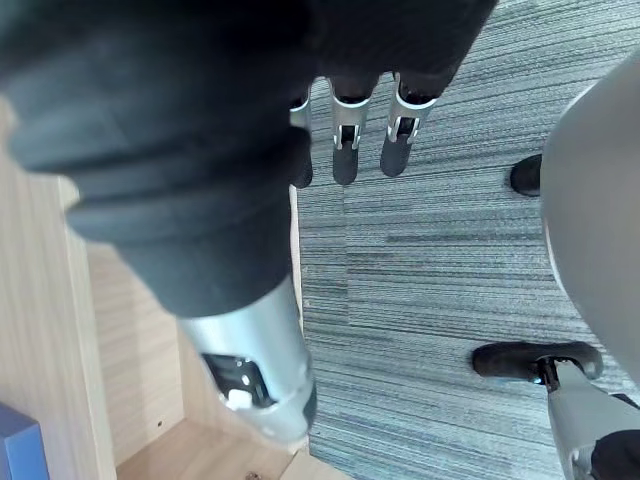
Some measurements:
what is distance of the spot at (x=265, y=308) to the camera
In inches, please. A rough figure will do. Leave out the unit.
2
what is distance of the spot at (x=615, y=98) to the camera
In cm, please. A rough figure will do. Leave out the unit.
13
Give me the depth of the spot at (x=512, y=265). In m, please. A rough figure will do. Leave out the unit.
0.52
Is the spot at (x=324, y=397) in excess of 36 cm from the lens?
Yep
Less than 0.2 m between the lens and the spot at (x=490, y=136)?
Nope
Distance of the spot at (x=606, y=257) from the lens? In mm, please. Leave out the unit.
136
